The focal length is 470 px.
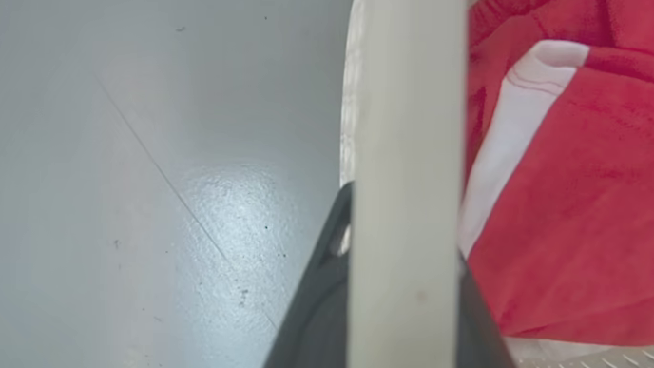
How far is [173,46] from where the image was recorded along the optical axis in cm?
20.7

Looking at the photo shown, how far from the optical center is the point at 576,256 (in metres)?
0.15

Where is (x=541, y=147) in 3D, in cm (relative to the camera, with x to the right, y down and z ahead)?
(7.2, -1.2, 14.8)

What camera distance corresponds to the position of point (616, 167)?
5.75 inches

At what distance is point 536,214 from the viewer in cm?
15.2

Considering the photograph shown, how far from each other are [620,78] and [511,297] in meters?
0.08

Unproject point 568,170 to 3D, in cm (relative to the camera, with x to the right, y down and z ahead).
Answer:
(8.2, -0.4, 14.9)

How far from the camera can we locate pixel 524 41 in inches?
6.06

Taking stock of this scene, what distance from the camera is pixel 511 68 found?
0.487 ft

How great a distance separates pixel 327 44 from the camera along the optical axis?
0.21 meters

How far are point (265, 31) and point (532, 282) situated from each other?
5.99 inches

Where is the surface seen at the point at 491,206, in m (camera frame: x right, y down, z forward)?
(0.055, 0.008, 0.153)

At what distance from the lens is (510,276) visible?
15.4cm

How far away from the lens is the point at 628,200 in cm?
14.7
